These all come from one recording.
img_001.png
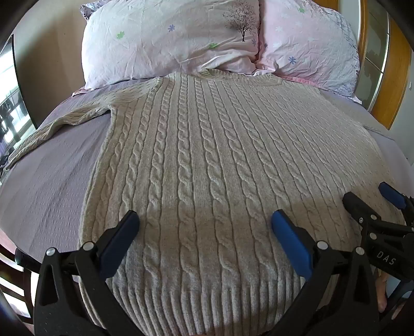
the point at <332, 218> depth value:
10.8 centimeters
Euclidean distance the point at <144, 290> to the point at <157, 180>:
9.1 centimeters
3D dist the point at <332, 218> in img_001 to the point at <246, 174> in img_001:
9.7 centimeters
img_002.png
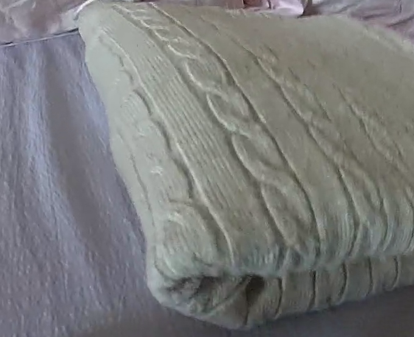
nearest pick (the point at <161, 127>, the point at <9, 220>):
the point at <161, 127>
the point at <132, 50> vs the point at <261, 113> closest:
the point at <261, 113>
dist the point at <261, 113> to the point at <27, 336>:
10.7 centimeters
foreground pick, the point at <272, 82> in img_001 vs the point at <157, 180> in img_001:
the point at <157, 180> in img_001
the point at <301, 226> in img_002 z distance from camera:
9.7 centimeters
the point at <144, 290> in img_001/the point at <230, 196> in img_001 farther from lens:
the point at <230, 196> in img_001
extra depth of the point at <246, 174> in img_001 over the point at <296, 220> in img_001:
3.2 centimeters
